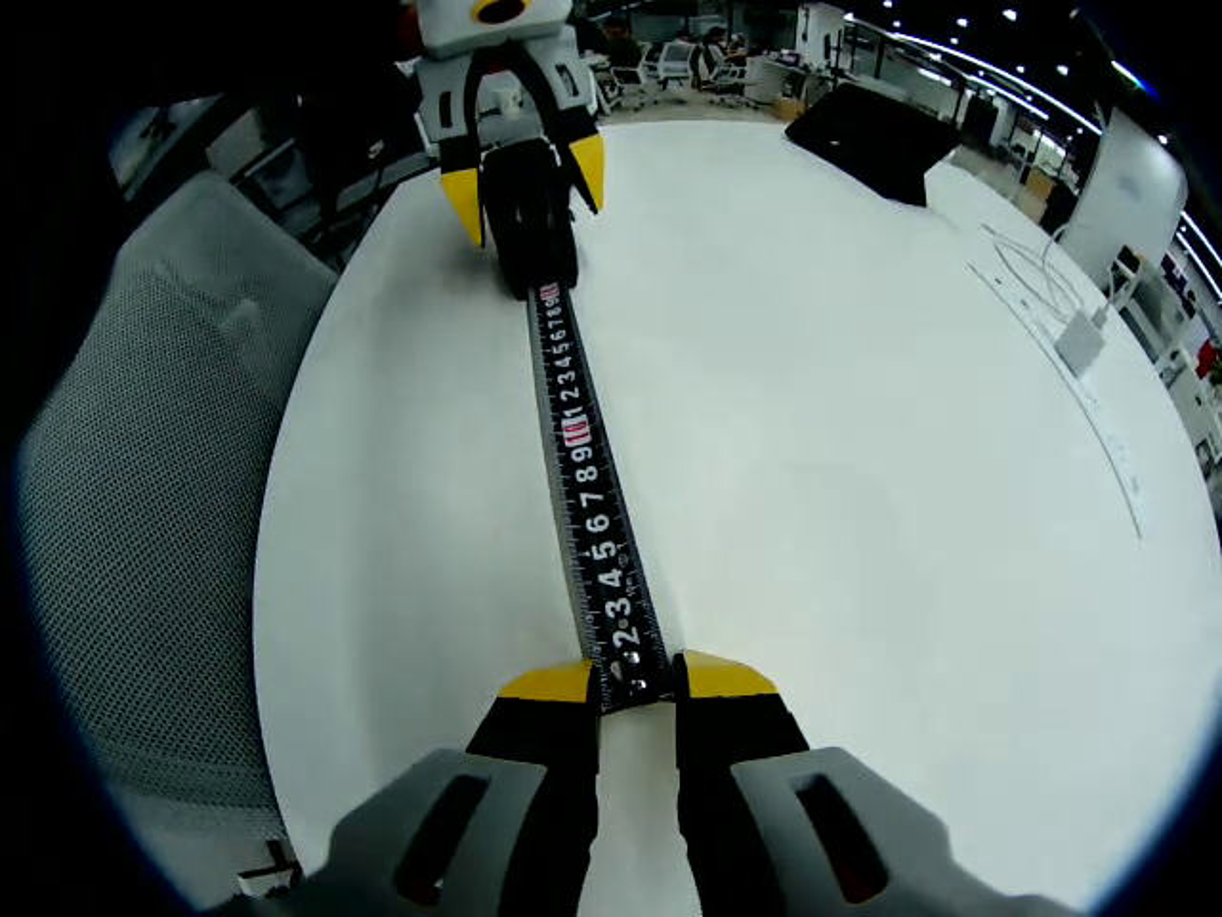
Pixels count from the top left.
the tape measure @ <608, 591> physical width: 2.5cm
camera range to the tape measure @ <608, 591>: 13.1cm
